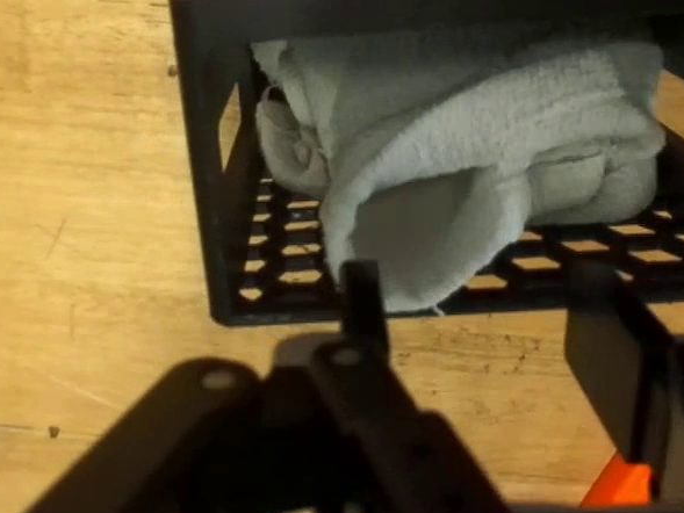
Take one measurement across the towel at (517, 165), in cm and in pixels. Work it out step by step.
True span ≈ 10.8 cm
Endpoints: (273, 178), (655, 158)
Span in the image = sqrt((655 - 273)^2 + (178 - 158)^2) = 383 px
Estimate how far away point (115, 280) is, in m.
0.346
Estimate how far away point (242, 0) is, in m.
0.171
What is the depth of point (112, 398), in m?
0.365
